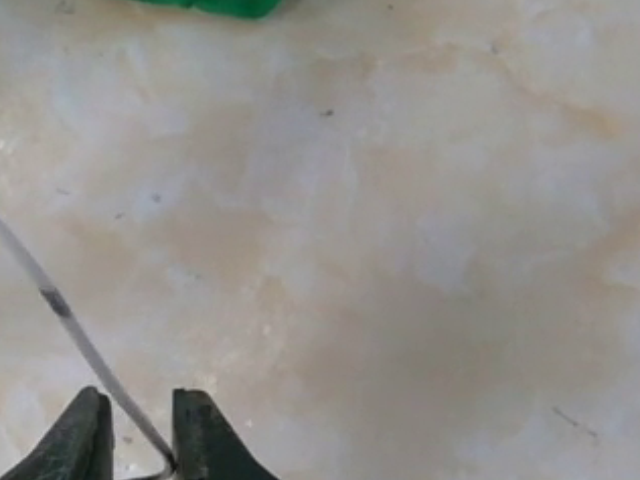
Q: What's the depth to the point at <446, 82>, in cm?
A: ~24.8 centimeters.
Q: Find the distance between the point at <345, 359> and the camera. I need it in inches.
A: ~9.7 inches.
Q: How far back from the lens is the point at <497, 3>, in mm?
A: ~248 millimeters.
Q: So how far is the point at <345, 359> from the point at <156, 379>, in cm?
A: ~5.5 centimeters.
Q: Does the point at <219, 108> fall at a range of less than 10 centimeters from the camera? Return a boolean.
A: False
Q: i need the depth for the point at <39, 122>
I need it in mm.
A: ~260 millimeters.
